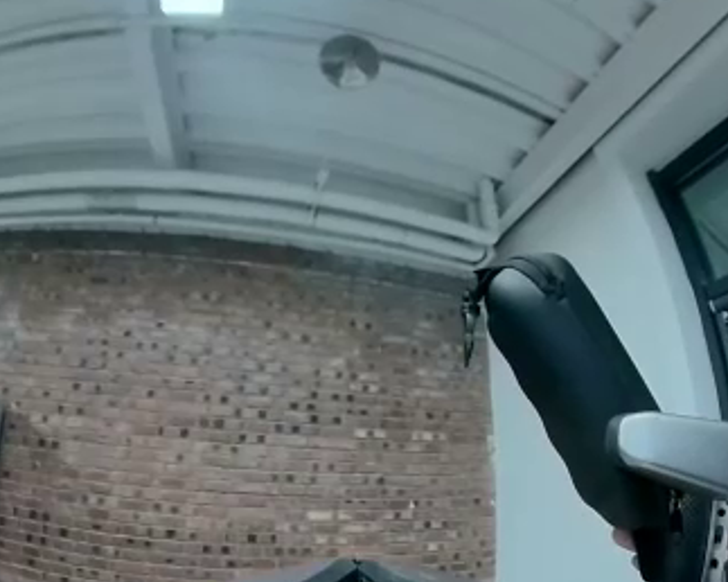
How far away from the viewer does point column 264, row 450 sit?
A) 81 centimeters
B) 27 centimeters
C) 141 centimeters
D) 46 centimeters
C)
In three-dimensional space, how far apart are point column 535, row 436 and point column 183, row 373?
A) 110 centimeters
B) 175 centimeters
B)
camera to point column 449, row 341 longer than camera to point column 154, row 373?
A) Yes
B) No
A)
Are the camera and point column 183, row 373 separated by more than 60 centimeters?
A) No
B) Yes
B)
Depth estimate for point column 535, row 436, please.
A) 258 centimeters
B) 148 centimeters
B)
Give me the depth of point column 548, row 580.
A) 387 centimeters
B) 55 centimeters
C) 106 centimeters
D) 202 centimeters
C)
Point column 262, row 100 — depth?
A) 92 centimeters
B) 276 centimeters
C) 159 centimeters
C)
